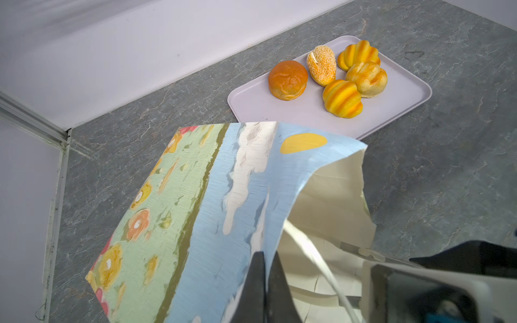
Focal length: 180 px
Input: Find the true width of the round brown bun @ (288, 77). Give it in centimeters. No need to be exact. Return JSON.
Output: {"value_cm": 9}
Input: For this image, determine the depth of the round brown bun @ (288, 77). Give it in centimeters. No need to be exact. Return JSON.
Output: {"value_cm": 40}
